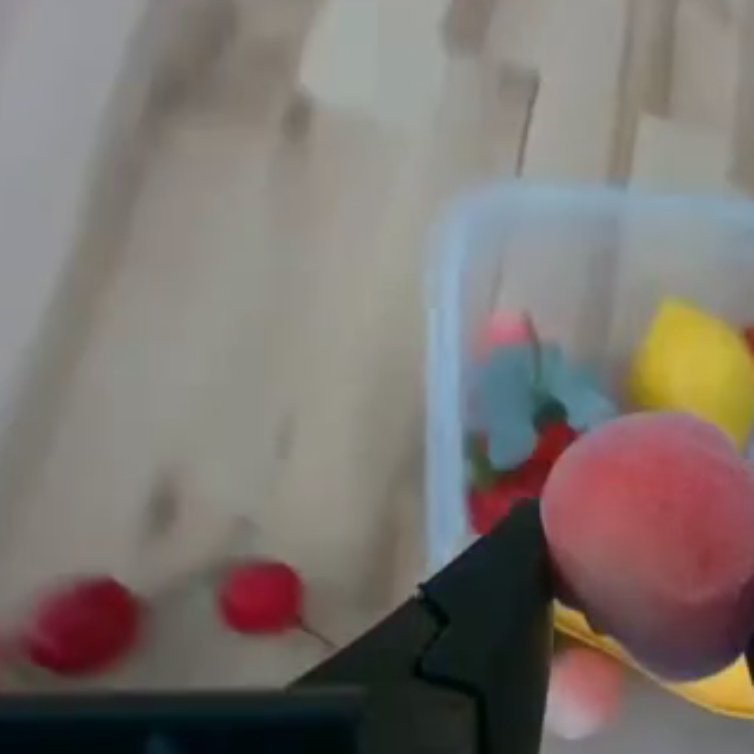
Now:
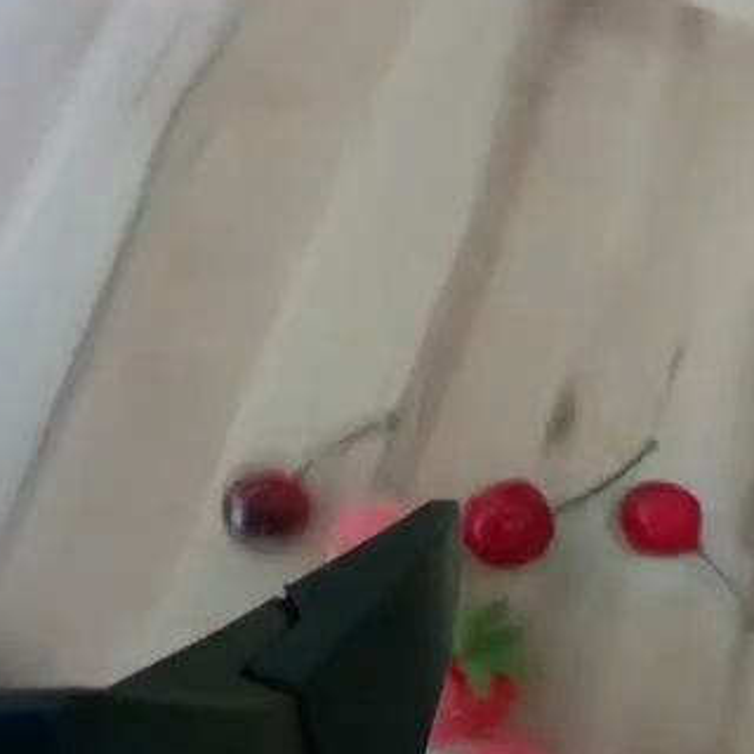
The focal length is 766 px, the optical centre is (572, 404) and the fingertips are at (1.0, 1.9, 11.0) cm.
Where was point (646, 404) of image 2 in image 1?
[252, 486]
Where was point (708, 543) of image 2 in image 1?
[320, 614]
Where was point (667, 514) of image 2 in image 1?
[261, 593]
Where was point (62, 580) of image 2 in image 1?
out of view
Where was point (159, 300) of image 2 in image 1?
out of view
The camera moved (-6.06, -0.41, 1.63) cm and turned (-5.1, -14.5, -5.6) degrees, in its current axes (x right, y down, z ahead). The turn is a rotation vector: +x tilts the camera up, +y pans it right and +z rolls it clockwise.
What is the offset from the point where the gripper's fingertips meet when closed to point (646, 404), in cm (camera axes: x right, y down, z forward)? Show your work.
Same point in image 1: (252, 486)
Lens distortion: small
Without the rotation = (252, 486) rotated by (5.1, 14.5, 5.6) degrees = (460, 394)
Shift in x = 460 - 646 = -186 px
Pixels from centre = 460 - 572 = -112 px
Depth = (focal length * move right - pixels from centre * move ahead) / shift = (766 * (-6.06) - (-112) * 1.63) / (-186) = (-4641.96 - (-182.56)) / (-186) = -4459.4 / (-186) = 24.0 cm
Right of the camera = (x - centre x) * depth / focal length = (646 - 572) * 24.0 / 766 = 2.3 cm
Down from the camera = (y - centre y) * depth / focal length = (404 - 404) * 24.0 / 766 = 0.0 cm
Offset = (right, down, depth) - fingertips = (2.3, 0.0, 24.0) - (1.0, 1.9, 11.0) = (1.3, -1.9, 13.0) cm
Would the fingertips close on that exact spot? no
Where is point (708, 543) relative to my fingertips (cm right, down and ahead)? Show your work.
Same point in image 1: (320, 614)
Lens distortion: small
Without the rotation = (320, 614) rotated by (5.1, 14.5, 5.6) degrees = (510, 519)
Shift in x = 510 - 708 = -198 px
Pixels from centre = 510 - 572 = -62 px
Depth = (focal length * move right - pixels from centre * move ahead) / shift = (766 * (-6.06) - (-62) * 1.63) / (-198) = (-4641.96 - (-101.06)) / (-198) = -4540.9 / (-198) = 22.9 cm
Right of the camera = (x - centre x) * depth / focal length = (708 - 572) * 22.9 / 766 = 4.1 cm
Down from the camera = (y - centre y) * depth / focal length = (543 - 404) * 22.9 / 766 = 4.2 cm
Offset = (right, down, depth) - fingertips = (4.1, 4.2, 22.9) - (1.0, 1.9, 11.0) = (3.1, 2.3, 11.9) cm
Would the fingertips close on that exact spot? no
